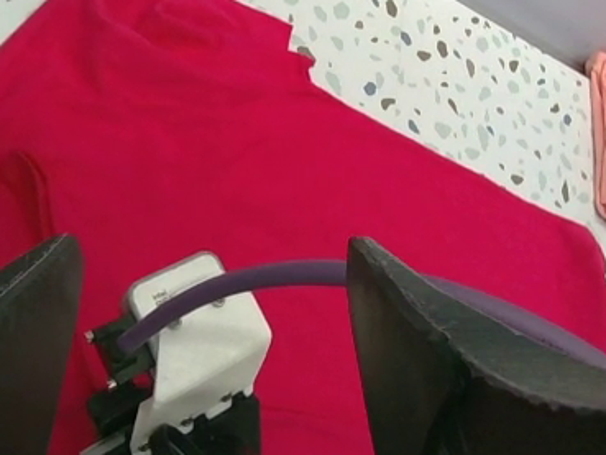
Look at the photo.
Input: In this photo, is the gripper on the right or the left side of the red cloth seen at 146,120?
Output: right
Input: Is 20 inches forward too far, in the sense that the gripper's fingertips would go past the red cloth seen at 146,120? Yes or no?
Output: yes
